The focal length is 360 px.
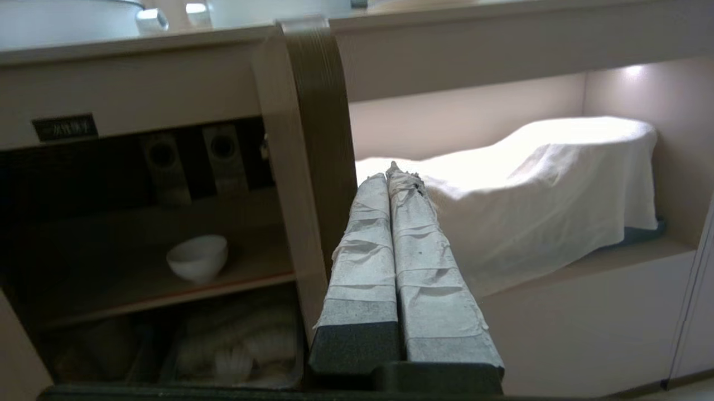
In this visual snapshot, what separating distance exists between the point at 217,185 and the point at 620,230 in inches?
36.93

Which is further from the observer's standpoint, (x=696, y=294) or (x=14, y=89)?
(x=696, y=294)

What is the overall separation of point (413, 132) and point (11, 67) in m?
0.753

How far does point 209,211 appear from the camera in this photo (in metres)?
0.918

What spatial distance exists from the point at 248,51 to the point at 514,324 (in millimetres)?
718

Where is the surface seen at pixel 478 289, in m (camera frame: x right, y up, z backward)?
(0.234, -0.169, -0.704)

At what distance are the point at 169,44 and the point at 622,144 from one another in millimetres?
854

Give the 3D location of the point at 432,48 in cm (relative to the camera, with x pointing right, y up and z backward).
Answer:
(10.9, 23.2, -53.1)

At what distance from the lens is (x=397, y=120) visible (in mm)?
914

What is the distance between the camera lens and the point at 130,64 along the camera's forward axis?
0.445 metres

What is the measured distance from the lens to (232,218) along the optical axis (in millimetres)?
936

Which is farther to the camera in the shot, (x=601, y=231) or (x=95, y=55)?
(x=601, y=231)

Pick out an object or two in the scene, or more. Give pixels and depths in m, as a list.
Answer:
- draped white cloth (557,177): 0.737 m

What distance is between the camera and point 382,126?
0.911 m

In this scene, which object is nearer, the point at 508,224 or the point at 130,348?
the point at 508,224

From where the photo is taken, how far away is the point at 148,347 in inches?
36.54

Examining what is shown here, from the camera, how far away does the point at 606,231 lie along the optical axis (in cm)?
77.6

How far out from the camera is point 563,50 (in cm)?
56.9
